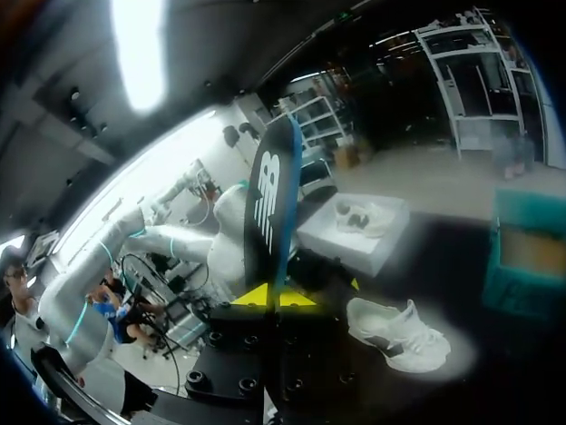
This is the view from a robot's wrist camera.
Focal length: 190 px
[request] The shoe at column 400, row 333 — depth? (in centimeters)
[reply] 26.4 centimeters from the camera.
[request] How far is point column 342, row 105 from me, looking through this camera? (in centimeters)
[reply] Point column 342, row 105 sits about 284.8 centimeters away.
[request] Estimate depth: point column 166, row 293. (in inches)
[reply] It's about 65.1 inches away.
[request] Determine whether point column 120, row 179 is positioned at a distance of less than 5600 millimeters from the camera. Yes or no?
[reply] yes
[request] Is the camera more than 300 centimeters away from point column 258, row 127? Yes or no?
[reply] yes
